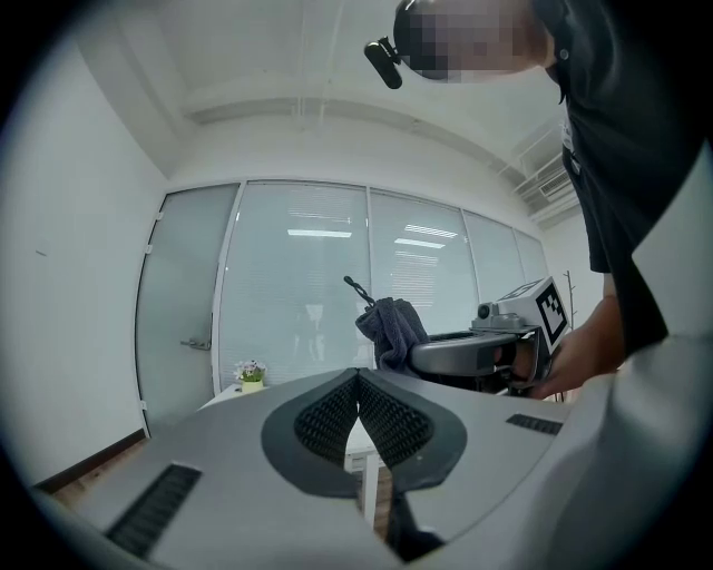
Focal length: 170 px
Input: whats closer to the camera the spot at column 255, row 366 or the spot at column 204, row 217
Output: spot at column 255, row 366
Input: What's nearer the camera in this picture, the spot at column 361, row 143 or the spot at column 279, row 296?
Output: spot at column 279, row 296
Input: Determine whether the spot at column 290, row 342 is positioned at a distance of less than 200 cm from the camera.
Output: yes
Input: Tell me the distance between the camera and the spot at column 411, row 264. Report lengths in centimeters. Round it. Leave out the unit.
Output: 130
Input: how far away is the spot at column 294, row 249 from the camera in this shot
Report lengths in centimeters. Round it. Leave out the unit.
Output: 115
